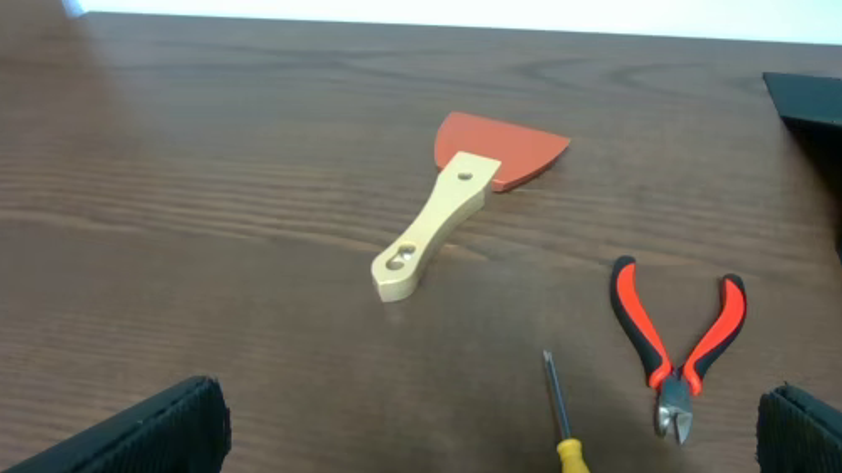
If your gaze crosses the photo side to side and lands on the orange scraper at 493,153 earlier than the pliers at 676,384, which edge is it heading toward, left or right?
=> Right
Suppose a depth sensor's output is colored so far things are bright and near things are dark. Which of the pliers at 676,384 or the orange scraper at 493,153 shows up brighter?
=> The orange scraper
Suppose someone exchanges the positions of the pliers at 676,384 and the orange scraper at 493,153; where would the orange scraper at 493,153 sit relative to the pliers at 676,384 in the photo, right or left?
=> Right
Which of the pliers at 676,384 or the orange scraper at 493,153 could the wrist camera touch with a longer straight move?
=> The orange scraper
